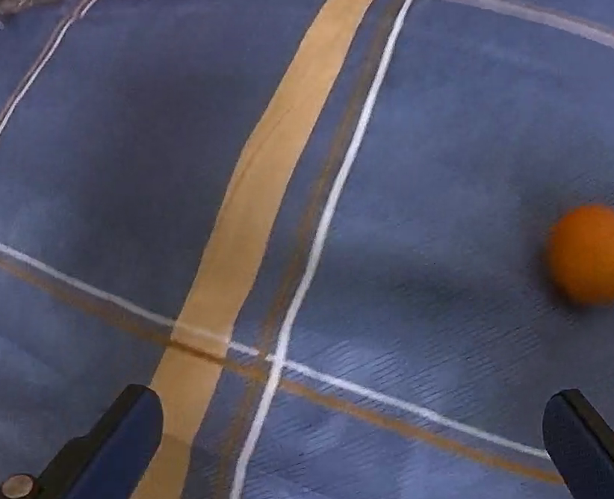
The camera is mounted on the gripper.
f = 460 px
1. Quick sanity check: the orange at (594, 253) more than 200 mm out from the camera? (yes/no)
No
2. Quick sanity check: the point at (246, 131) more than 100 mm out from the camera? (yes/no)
Yes
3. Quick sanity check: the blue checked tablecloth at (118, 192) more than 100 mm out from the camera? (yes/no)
Yes
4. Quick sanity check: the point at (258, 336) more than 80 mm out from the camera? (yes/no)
Yes
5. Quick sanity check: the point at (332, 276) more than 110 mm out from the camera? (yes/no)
Yes
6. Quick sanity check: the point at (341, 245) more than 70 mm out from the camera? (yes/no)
Yes
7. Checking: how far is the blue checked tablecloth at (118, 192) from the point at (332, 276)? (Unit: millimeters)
About 112 mm
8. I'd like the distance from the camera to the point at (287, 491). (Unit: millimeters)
About 147 mm
